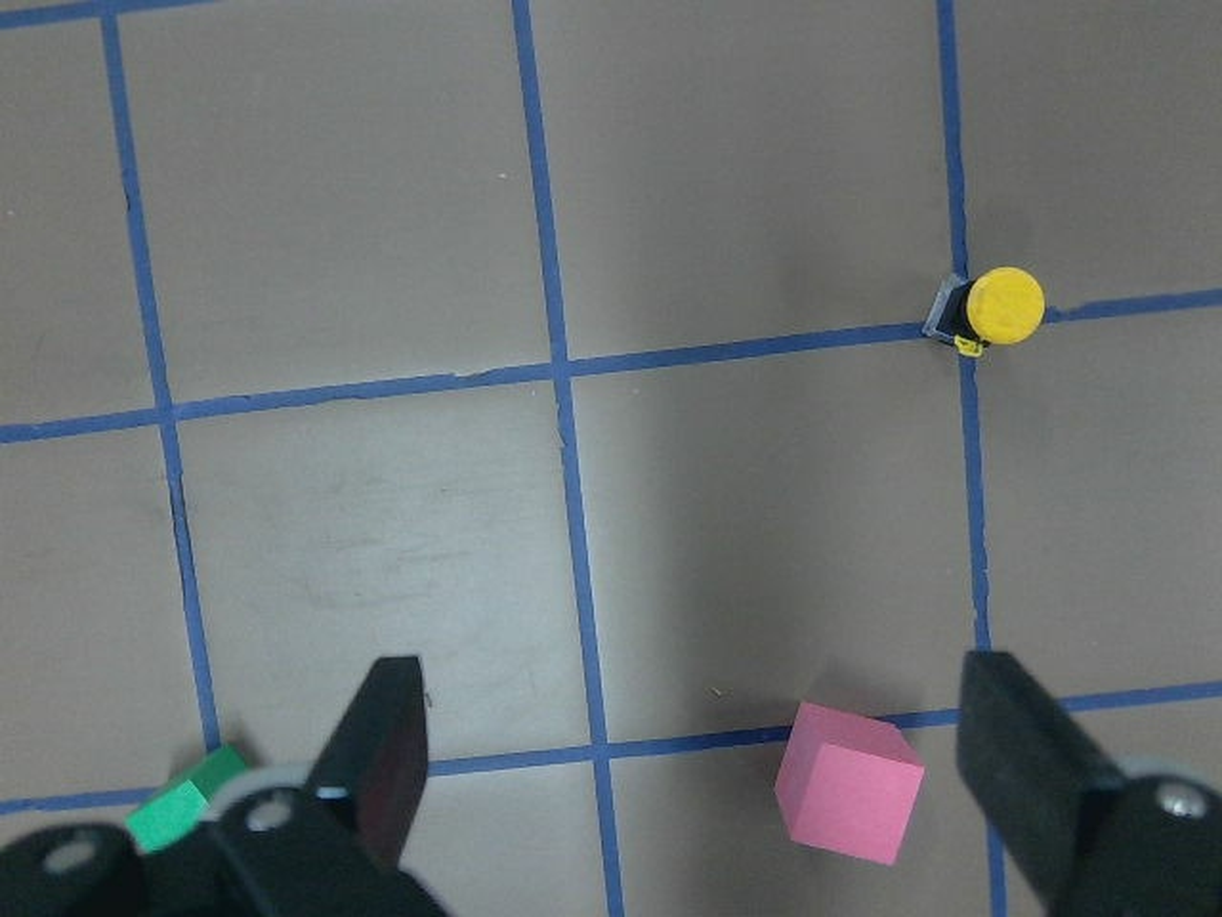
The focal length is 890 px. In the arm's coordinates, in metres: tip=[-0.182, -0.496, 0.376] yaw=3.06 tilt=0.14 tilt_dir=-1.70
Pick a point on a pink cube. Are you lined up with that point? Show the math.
Pink cube: pixel (850, 774)
Where the gripper would land: (656, 479)
Gap right in the picture ≈ 0.103 m
Gap up in the picture ≈ -0.157 m
Picture right, in the arm's axes = (cos(yaw), sin(yaw)) = (cos(3.06), sin(3.06)) = (-0.997, 0.082)
Picture up, in the arm's axes = (-sin(yaw), cos(yaw)) = (-0.082, -0.997)
Move = gap right · picture right + gap up · picture up = 0.103 · (-0.997, 0.082) + (-0.157) · (-0.082, -0.997) = (-0.090, 0.165) m
New position = tip + move = (-0.182, -0.496) + (-0.090, 0.165) = (-0.272, -0.331) m
Length of the move = √((-0.090)² + 0.165²) = 0.188 m
Lined up (within 0.02 m)? 0.188 ≥ 0.02, so no
